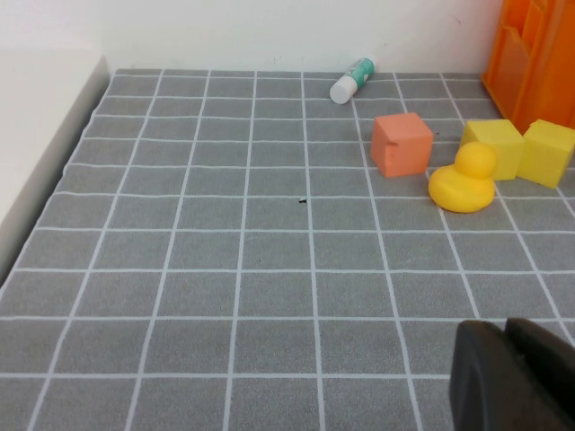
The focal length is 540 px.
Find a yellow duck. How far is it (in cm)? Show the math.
Location: (462, 188)
Endpoints: (460, 212), (464, 146)
Size in pixels = √((464 - 460)² + (212 - 146)²) = 66 px
Physical size ≈ 5.3 cm
Depth = focal length · physical size / size in pixels = 540 · 5.3 / 66 = 43.4 cm
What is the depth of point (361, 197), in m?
0.443
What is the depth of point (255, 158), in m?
0.486
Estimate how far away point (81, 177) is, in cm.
46.2
